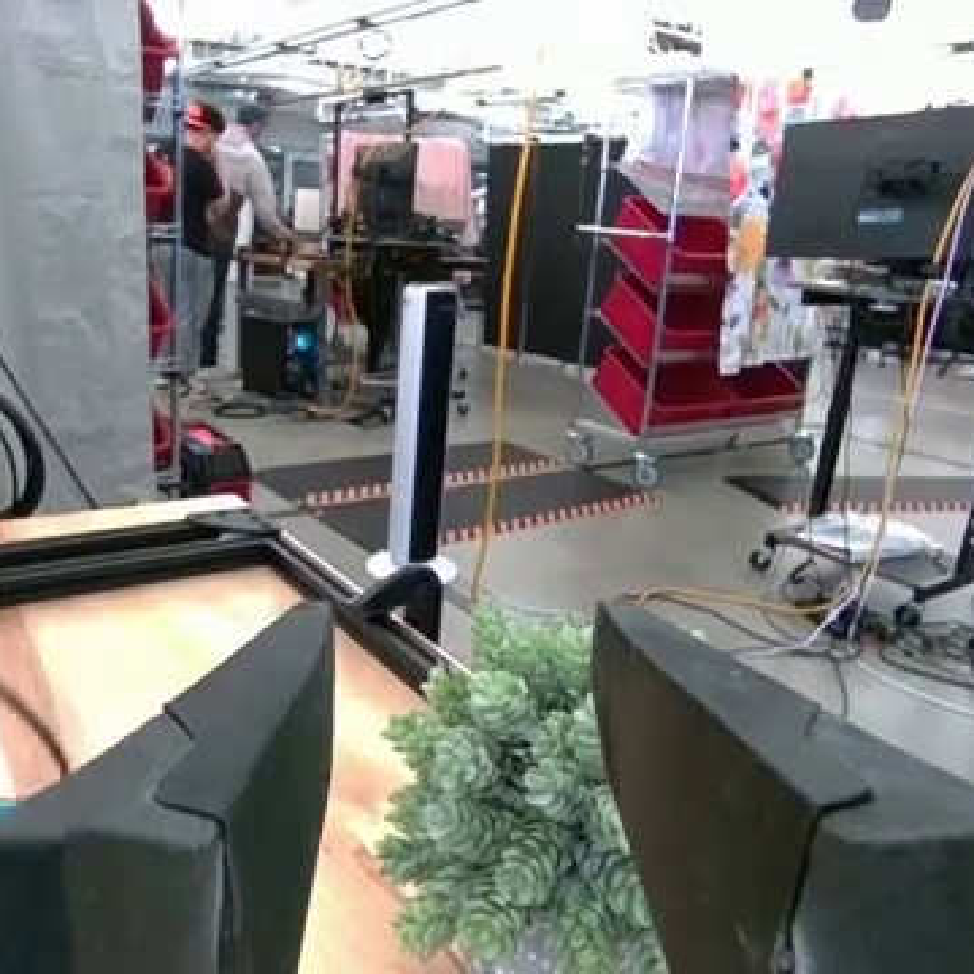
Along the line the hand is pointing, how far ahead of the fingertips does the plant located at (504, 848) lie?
4.4 inches.
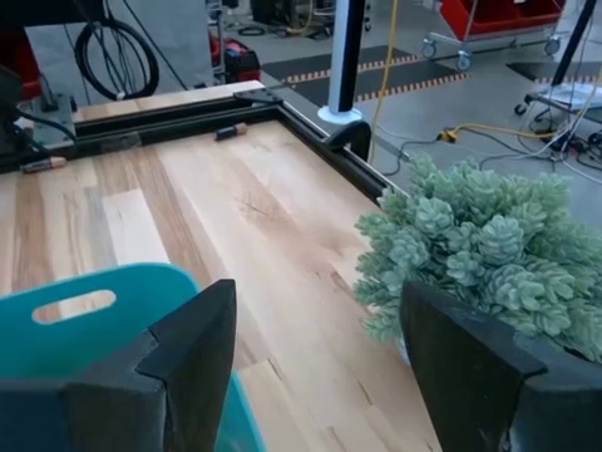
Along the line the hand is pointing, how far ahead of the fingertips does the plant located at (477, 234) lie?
4.1 inches.
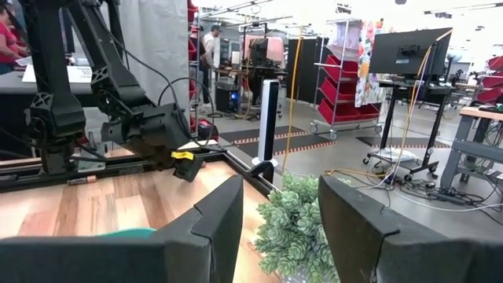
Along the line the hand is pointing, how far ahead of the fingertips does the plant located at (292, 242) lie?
4.4 inches.
